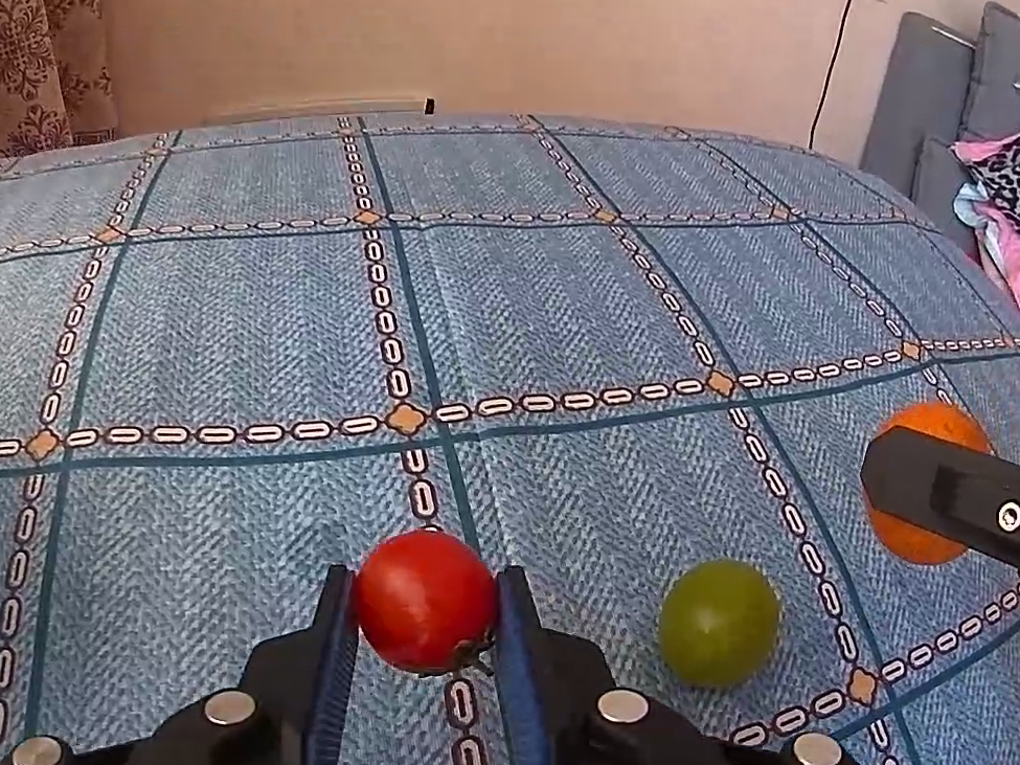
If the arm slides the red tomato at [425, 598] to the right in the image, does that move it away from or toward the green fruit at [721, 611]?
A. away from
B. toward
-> B
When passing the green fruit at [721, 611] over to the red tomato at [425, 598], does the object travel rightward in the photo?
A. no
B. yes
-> A
